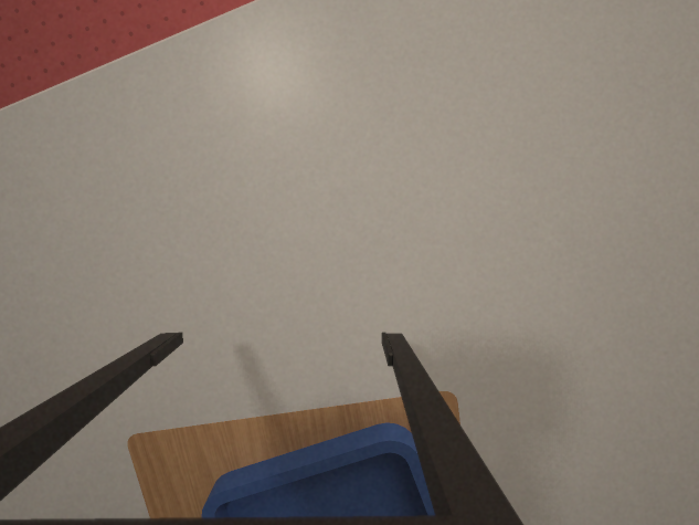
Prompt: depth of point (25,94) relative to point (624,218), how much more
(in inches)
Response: 25.1

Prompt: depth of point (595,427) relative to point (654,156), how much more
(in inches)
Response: 1.2

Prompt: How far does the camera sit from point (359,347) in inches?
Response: 8.3

